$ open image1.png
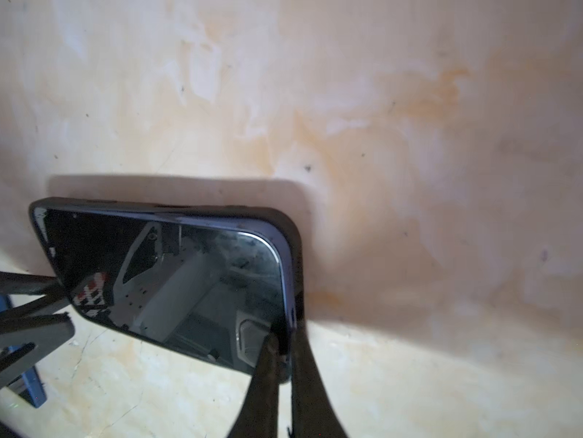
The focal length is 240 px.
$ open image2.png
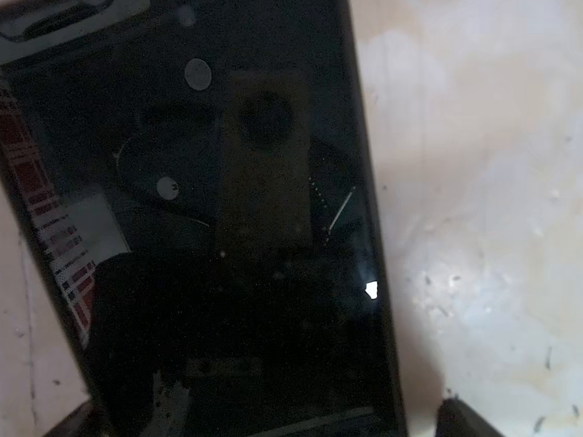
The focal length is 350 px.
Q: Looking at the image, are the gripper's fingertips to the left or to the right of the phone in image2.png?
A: Right
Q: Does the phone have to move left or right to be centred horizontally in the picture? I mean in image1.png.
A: Right
